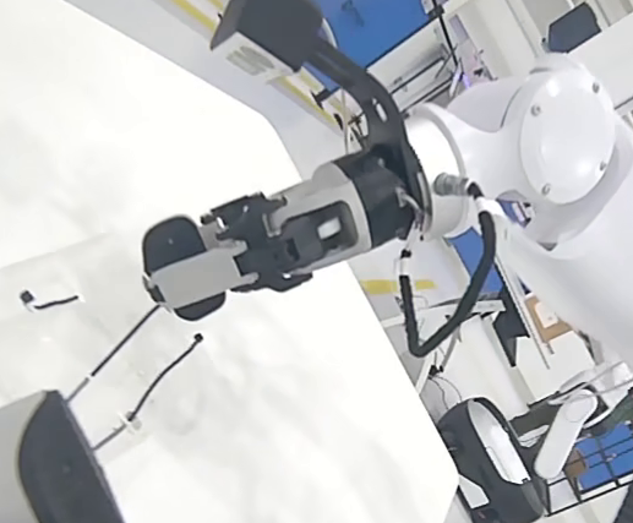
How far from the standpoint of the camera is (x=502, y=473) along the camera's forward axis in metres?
2.435

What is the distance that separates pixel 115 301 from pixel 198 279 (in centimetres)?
8.2

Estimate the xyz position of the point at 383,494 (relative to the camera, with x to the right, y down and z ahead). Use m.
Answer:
(0.065, 0.223, 0.541)

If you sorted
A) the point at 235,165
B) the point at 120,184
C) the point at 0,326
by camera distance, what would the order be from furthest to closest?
the point at 235,165 > the point at 120,184 > the point at 0,326

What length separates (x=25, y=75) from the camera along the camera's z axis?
43.2 cm

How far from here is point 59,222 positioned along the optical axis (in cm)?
37.2

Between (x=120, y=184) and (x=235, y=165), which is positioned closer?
(x=120, y=184)

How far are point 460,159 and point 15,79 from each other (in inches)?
11.41

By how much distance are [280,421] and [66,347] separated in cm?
19.6

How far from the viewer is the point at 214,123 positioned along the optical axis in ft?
2.330

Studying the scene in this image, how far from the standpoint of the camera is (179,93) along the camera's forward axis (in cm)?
66.0

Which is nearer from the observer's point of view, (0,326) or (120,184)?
(0,326)

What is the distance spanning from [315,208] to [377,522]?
316 mm

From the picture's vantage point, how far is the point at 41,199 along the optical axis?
37.1 centimetres

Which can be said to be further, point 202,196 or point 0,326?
point 202,196

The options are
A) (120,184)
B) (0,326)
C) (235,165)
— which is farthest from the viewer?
(235,165)

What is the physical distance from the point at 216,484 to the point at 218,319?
152 millimetres

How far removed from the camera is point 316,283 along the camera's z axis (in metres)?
0.712

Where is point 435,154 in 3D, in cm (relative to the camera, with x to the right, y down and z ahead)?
(6.5, -5.7, 34.1)

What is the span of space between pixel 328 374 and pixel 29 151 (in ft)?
1.075

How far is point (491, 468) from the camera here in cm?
244.7

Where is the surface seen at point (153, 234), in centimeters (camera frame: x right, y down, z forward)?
(-8.8, -1.4, 33.7)

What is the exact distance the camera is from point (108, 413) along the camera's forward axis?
309 millimetres
